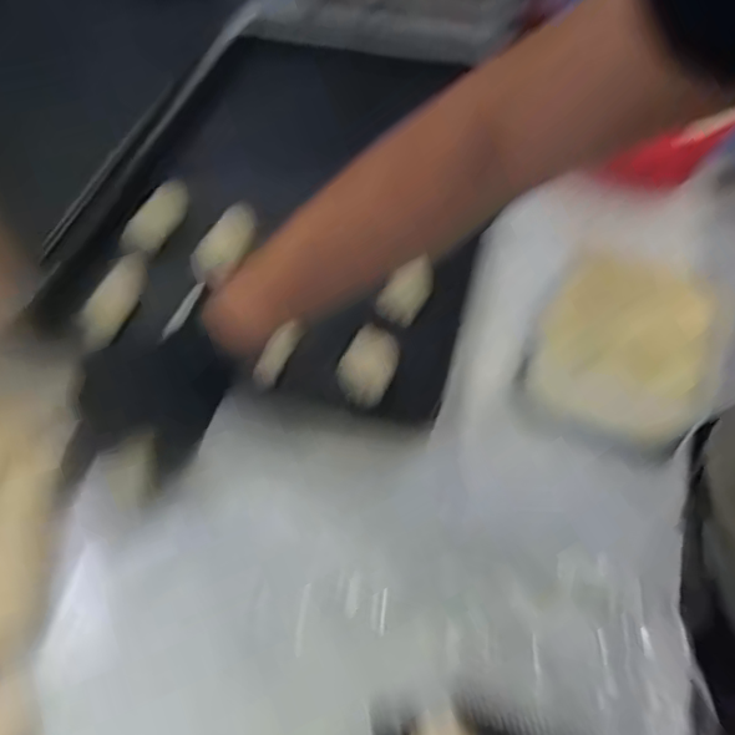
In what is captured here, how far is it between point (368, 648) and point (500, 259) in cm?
33.8

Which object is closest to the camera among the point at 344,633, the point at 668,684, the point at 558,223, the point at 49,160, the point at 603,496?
the point at 668,684

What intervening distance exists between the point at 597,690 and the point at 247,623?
0.23 m

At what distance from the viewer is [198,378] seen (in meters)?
0.51

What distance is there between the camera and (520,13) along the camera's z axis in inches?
58.02

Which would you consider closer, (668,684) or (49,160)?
(668,684)

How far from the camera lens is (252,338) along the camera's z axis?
500mm

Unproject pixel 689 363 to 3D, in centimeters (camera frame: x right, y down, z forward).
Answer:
(30.0, -0.4, 64.6)

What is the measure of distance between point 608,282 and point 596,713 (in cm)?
36.6

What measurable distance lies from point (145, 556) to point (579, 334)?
41.8 cm

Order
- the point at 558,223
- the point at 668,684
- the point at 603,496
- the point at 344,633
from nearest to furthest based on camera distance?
the point at 668,684 < the point at 344,633 < the point at 603,496 < the point at 558,223

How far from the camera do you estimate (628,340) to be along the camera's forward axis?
0.65 meters

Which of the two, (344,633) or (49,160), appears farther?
(49,160)

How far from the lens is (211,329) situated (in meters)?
0.49

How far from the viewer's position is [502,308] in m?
0.62

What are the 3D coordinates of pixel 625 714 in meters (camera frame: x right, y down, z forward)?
(0.159, 0.214, 0.428)

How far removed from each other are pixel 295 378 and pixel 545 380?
232 mm

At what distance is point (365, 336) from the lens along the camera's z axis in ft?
2.05

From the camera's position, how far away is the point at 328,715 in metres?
0.45

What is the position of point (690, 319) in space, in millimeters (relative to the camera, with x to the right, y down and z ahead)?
(300, -45, 645)

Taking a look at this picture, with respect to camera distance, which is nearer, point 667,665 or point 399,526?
point 667,665

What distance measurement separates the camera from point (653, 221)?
62.8 cm

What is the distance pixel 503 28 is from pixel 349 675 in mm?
1404
